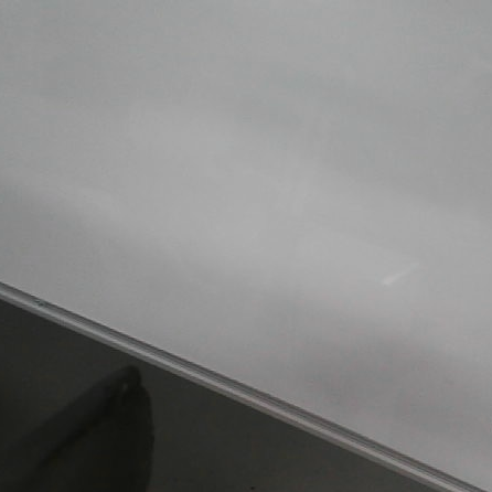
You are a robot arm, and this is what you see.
### how far r the fingers from the whiteboard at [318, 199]
Answer in centimeters. Round it.
About 19 centimeters from the whiteboard.

